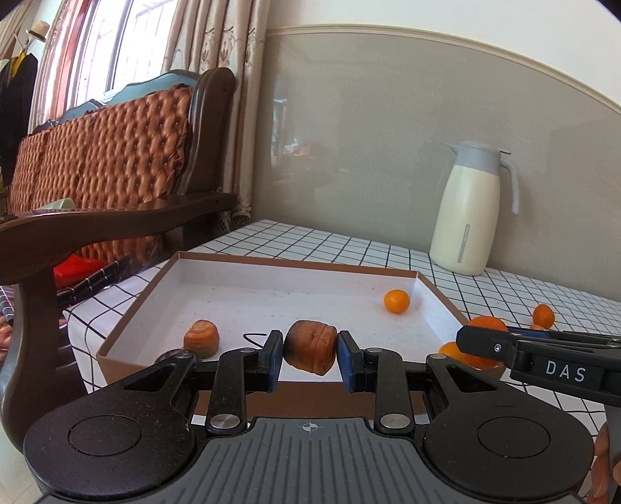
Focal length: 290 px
<question>i wonder if the small orange at [395, 300] is wider than 80mm</question>
<answer>no</answer>
<question>I want to know how far the box at [244, 294] is from the small orange at [395, 300]. No need to be exact.</question>
<answer>Looks like 191mm.</answer>
